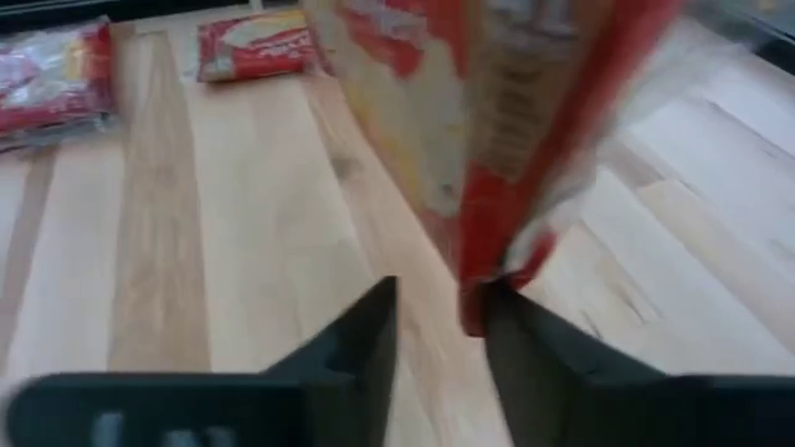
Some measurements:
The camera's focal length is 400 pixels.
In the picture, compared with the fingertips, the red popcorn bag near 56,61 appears higher.
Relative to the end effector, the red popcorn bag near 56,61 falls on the left.
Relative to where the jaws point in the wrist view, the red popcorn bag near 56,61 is 6.6 centimeters up.
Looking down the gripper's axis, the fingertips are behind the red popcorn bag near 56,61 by 24.9 centimeters.
